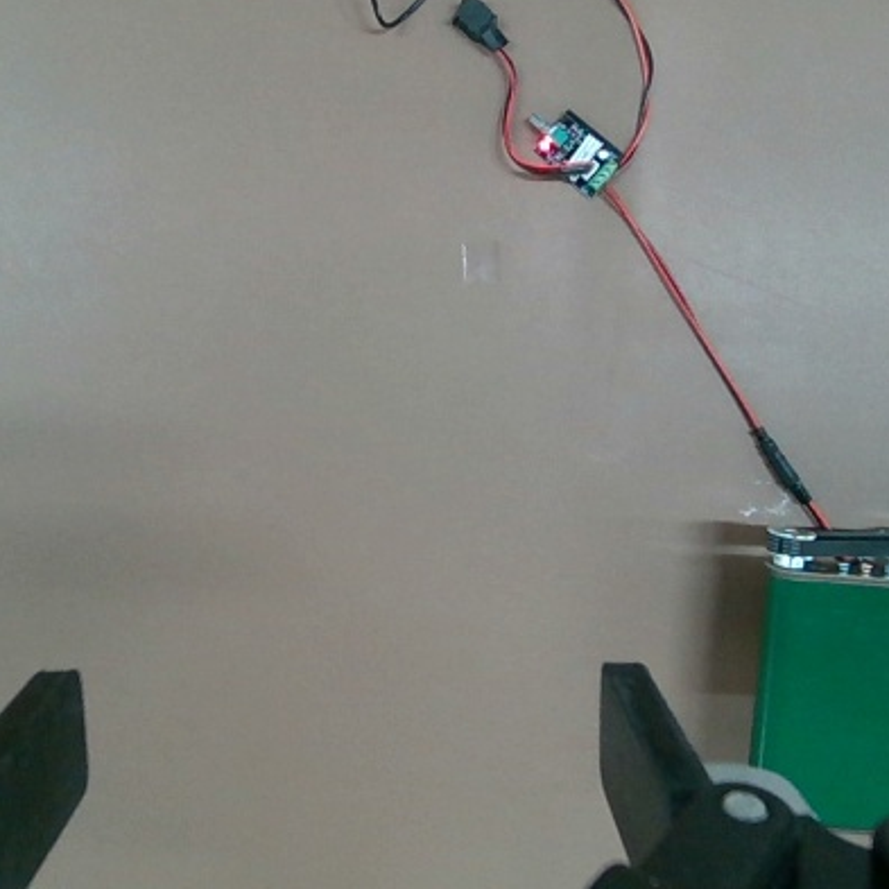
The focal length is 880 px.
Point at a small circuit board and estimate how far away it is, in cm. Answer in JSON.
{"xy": [568, 141], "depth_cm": 56.9}
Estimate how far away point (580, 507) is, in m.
0.59
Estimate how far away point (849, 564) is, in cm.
53.5
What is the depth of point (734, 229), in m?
0.58
